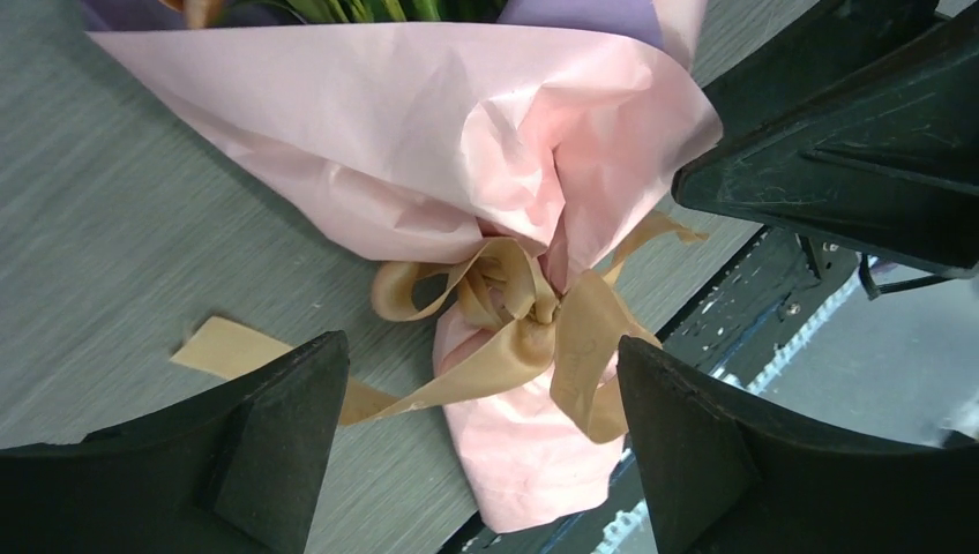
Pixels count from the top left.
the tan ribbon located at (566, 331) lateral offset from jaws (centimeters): right 3.1
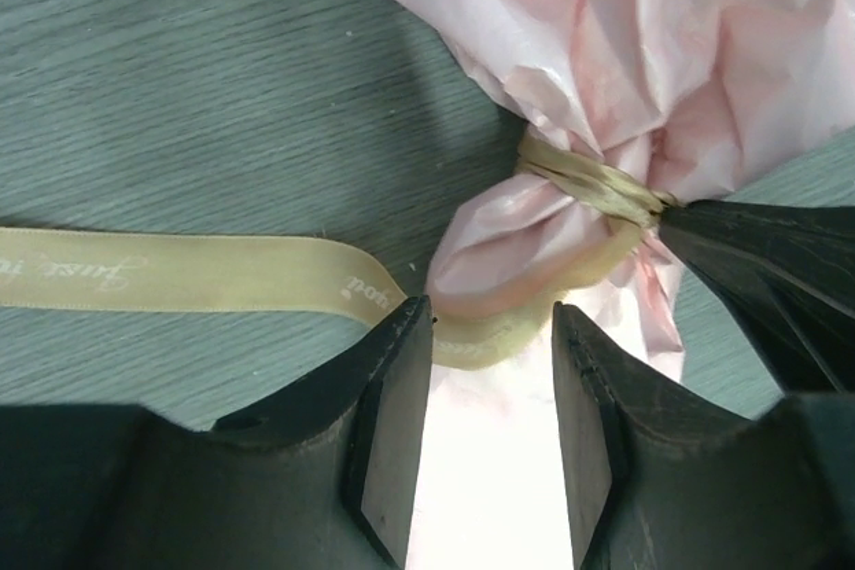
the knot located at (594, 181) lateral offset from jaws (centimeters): right 3.0
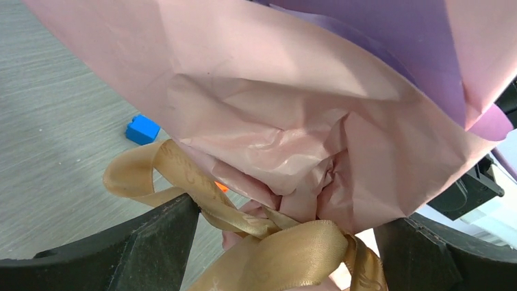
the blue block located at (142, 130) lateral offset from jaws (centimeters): left 23.1
